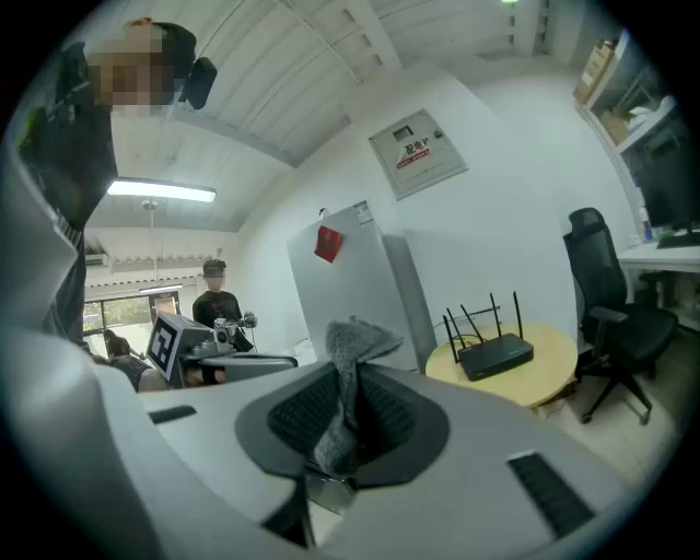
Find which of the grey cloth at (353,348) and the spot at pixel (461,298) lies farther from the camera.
the spot at pixel (461,298)
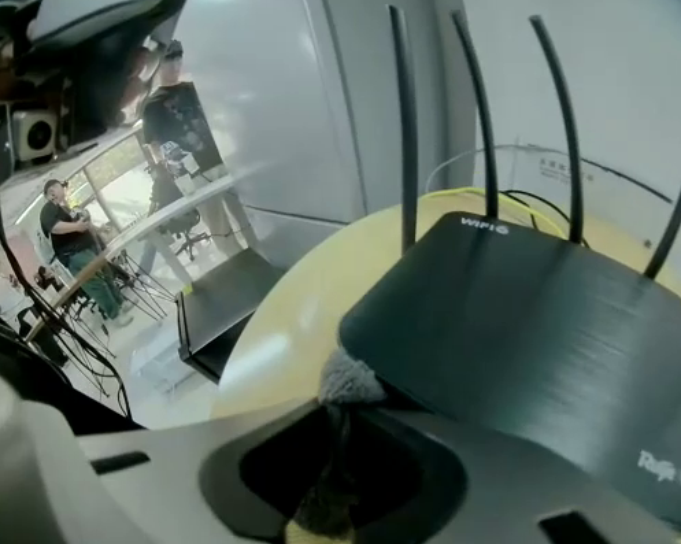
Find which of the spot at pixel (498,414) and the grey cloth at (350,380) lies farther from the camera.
the grey cloth at (350,380)
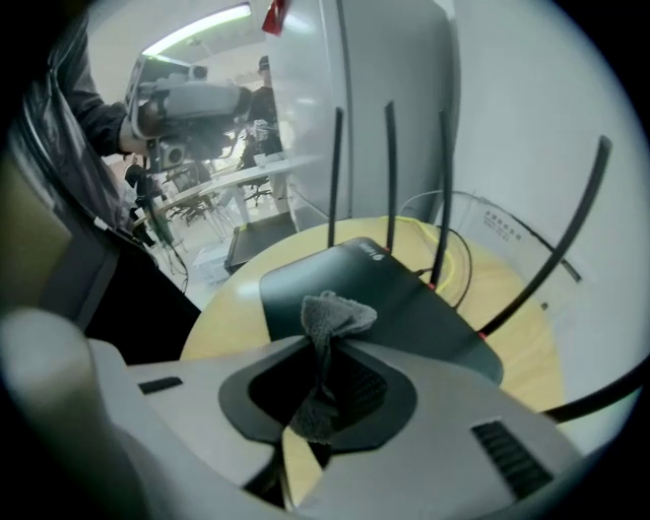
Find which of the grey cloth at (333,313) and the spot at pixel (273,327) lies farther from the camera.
the spot at pixel (273,327)
